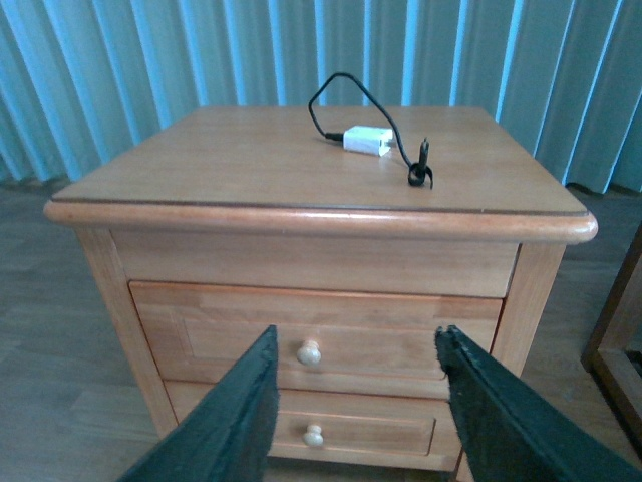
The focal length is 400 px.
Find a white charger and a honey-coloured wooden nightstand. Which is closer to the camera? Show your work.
White charger: pixel (366, 140), depth ≈ 45.0 cm
Honey-coloured wooden nightstand: pixel (237, 225), depth ≈ 34.6 cm
Compare the depths: 34.6 < 45.0
Answer: honey-coloured wooden nightstand
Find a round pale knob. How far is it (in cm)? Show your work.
Pixel: (308, 353)
Edges: (308, 340), (308, 366)
Apparent size = 366 − 340 = 26 px
Physical size ≈ 2.7 cm
Distance = focal length × physical size ÷ apparent size = 400 × 2.7 ÷ 26 = 41.5 cm
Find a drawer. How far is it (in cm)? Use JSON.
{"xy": [373, 340], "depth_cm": 41.8}
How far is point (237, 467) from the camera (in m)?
0.07
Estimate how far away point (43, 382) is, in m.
0.82
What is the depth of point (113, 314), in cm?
43.6
